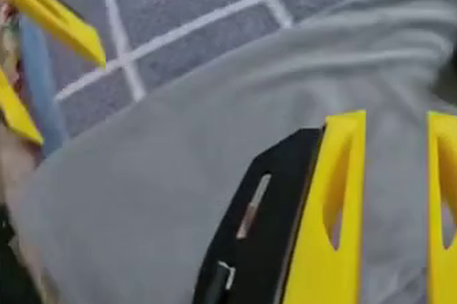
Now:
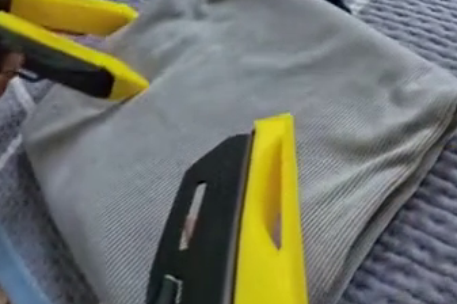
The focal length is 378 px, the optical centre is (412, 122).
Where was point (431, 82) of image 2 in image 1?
out of view
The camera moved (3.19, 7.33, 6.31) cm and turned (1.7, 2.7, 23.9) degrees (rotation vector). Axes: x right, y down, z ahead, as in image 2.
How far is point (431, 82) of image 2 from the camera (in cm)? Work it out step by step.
In image 1: out of view, so can't triangulate
Estimated depth ~ 23.4 cm
